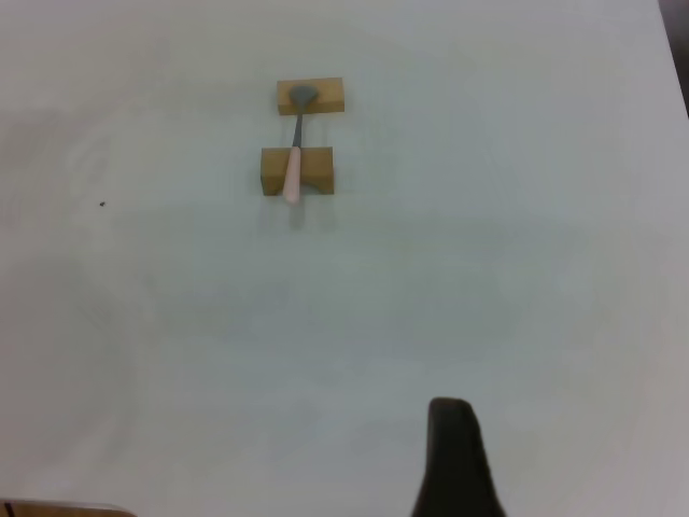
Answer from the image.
1. From the camera's point of view, is point (480, 114) or point (322, 480) farther away?
Point (480, 114)
2. Where along the depth axis is point (638, 52), counting from the camera?
About 59.2 centimetres
3. How far is point (96, 71) from me, looking through this camera?
About 58.3 centimetres
4. Give me the direct distance from point (480, 114) to point (96, 71).
About 33.8 centimetres
